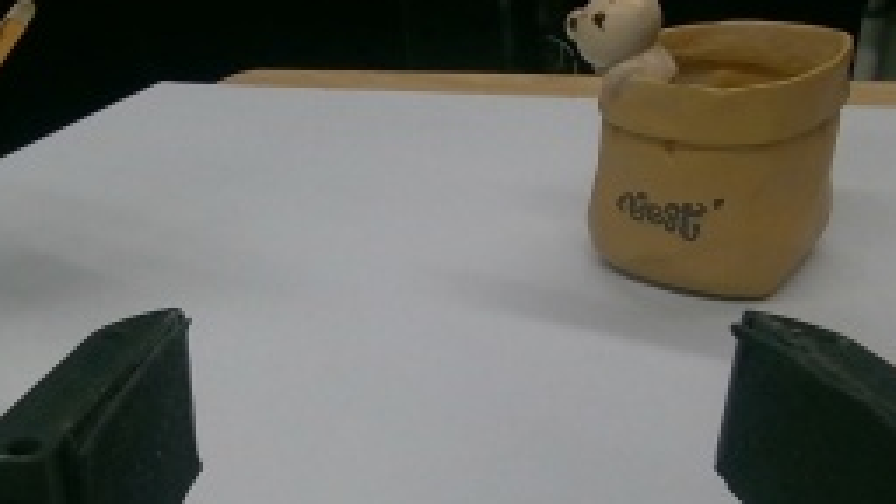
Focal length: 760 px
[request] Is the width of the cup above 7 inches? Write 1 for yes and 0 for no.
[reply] 0
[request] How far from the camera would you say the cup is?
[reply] Approximately 9.5 inches.
